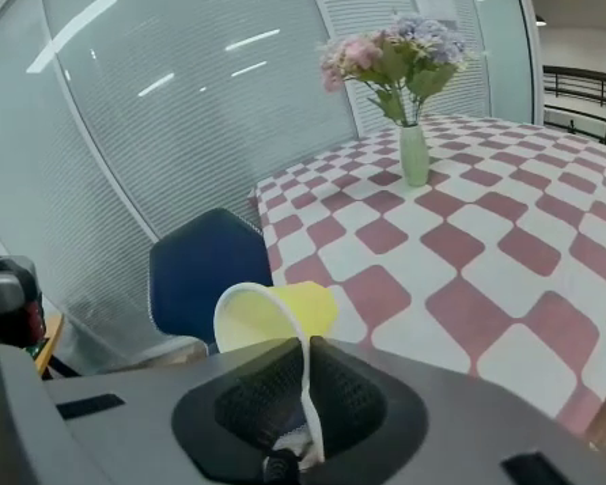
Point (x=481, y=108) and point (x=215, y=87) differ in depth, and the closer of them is point (x=215, y=87).
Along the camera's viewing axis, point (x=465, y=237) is 26.5cm out.
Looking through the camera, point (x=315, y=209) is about 49.9cm away.
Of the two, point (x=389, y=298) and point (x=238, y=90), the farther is point (x=238, y=90).
